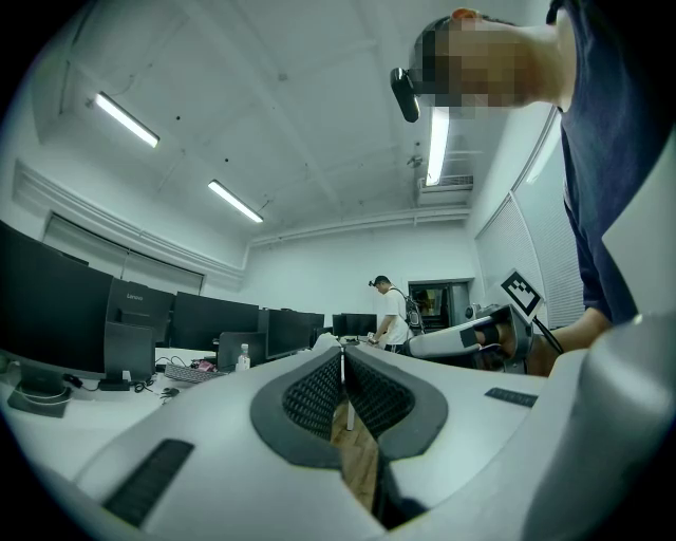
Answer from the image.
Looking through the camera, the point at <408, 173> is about 2.39 m away.
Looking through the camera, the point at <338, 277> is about 2.96 m away.
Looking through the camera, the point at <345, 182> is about 2.67 m away.
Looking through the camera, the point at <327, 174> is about 2.52 m away.
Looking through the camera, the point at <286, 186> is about 2.70 m away.
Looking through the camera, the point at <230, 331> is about 0.98 m away.
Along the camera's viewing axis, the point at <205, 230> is 2.72 m out.
